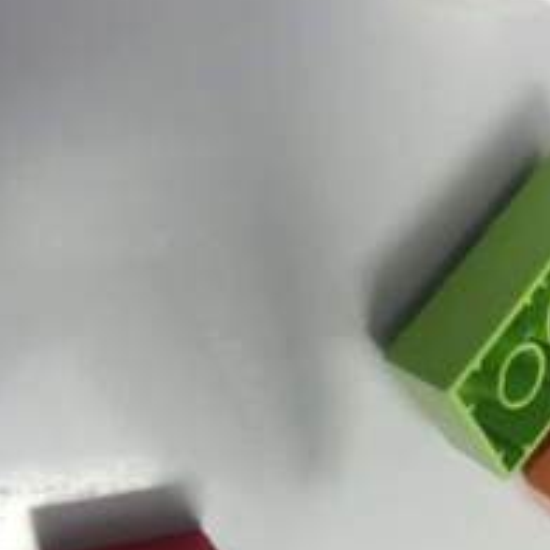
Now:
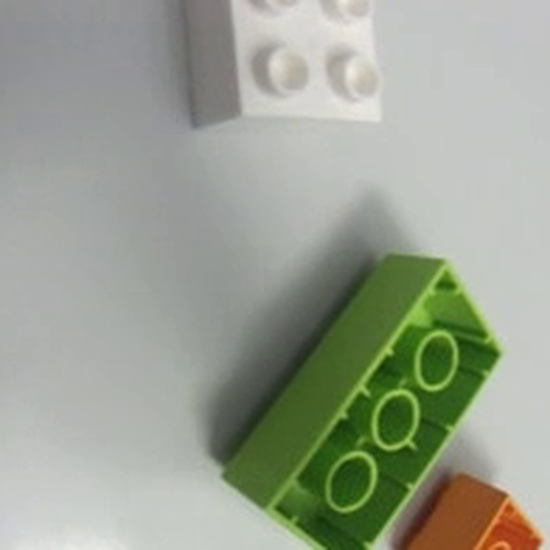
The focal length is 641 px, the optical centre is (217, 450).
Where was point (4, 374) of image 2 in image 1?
[161, 214]
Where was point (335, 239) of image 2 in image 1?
[504, 128]
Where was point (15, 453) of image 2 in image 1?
[163, 309]
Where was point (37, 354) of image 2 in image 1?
[202, 196]
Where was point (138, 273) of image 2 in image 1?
[317, 123]
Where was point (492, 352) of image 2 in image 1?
out of view
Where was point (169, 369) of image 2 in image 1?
[339, 233]
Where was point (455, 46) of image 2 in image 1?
out of view
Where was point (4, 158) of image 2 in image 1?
out of view
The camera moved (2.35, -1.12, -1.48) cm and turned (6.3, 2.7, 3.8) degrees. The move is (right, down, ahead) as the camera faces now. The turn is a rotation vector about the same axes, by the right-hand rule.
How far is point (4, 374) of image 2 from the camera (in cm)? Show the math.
Same point in image 1: (161, 214)
Lens distortion: too large to triangulate
Depth by eye ≈ 11.1 cm
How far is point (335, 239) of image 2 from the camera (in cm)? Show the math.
Same point in image 1: (504, 128)
Lens distortion: too large to triangulate
Depth by eye ≈ 13.4 cm
